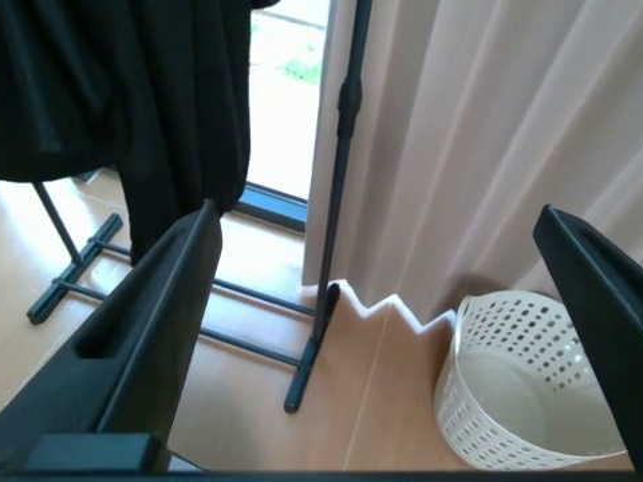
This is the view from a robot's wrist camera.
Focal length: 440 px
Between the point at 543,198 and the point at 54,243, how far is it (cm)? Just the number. 135.0
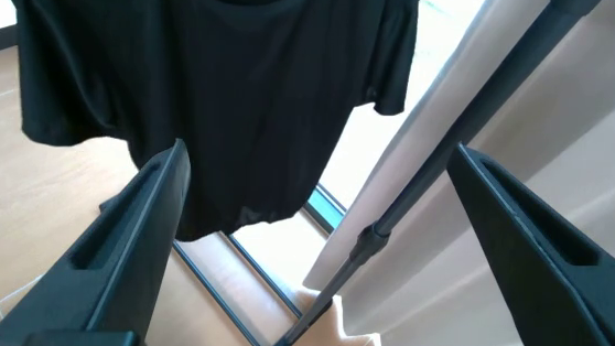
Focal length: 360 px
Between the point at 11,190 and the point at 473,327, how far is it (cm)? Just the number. 143.1
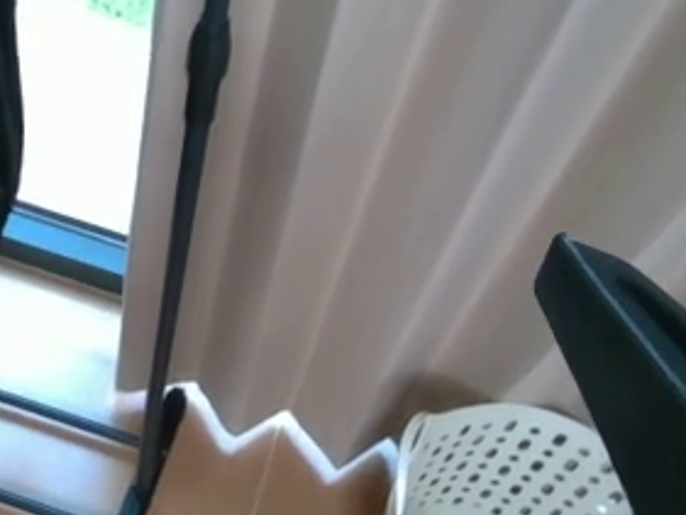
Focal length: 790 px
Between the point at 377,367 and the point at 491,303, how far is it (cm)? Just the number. 18.2
